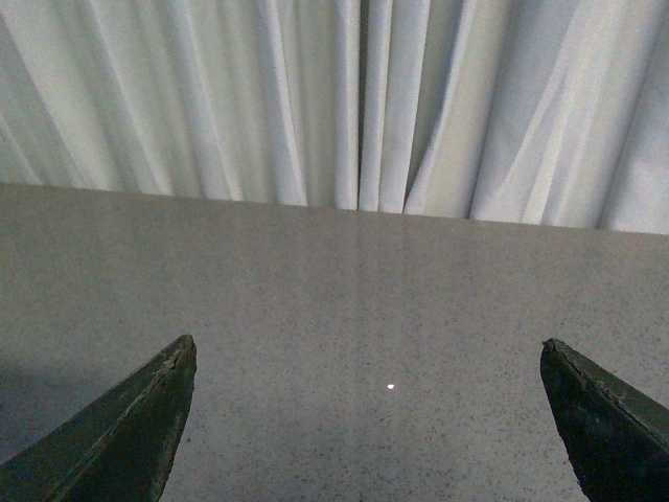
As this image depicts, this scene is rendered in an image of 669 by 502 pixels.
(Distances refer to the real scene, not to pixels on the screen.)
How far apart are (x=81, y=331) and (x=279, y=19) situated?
0.455 meters

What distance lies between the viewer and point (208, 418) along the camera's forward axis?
1.144ft

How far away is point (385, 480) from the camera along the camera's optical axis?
0.300 metres

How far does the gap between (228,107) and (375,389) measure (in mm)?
503

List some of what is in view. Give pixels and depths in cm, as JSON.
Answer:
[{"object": "pale pleated curtain", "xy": [345, 105], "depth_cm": 58.2}]

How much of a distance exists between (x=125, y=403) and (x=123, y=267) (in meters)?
0.540

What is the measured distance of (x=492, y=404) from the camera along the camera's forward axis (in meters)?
0.355

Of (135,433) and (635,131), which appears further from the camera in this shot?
(635,131)

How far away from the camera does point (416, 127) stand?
22.97 inches

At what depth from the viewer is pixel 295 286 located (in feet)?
1.676

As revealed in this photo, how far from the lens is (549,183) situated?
0.577 metres

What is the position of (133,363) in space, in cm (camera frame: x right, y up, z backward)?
(-19.8, -10.6, -40.6)

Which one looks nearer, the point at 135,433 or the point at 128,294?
the point at 135,433

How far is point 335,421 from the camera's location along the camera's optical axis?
13.53 inches

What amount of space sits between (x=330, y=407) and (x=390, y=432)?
54 mm

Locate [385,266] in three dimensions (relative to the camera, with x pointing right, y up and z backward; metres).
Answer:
(0.065, -0.013, -0.542)

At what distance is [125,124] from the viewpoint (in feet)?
2.261

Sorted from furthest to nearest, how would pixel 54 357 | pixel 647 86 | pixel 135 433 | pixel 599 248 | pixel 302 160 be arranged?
pixel 302 160, pixel 599 248, pixel 647 86, pixel 54 357, pixel 135 433
